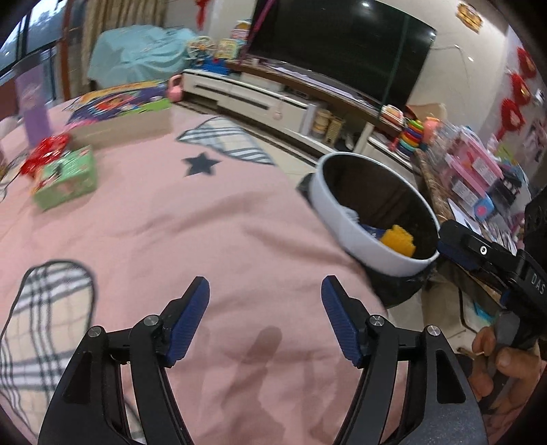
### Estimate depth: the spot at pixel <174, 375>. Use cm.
Relative to the camera, the spot at pixel <174, 375> sits at a depth of 10.1 cm.

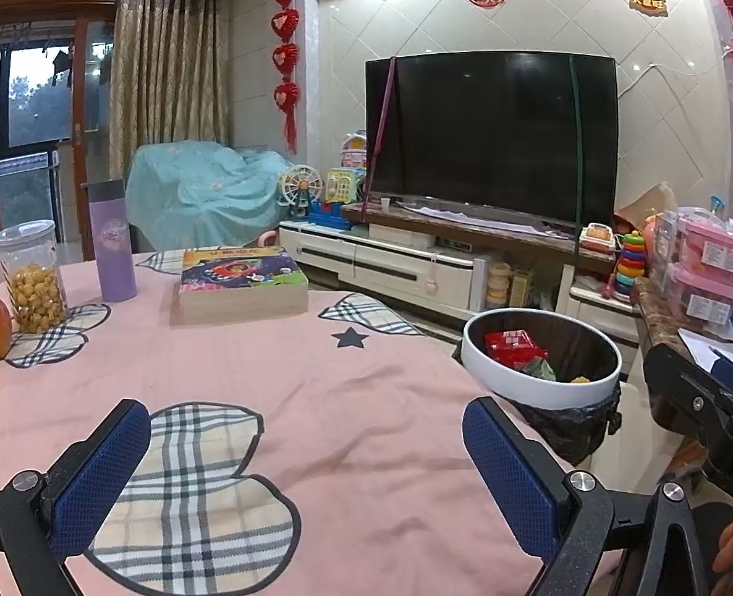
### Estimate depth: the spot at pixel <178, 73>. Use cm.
Relative to the camera, the spot at pixel <178, 73> sits at a depth of 219.6 cm.

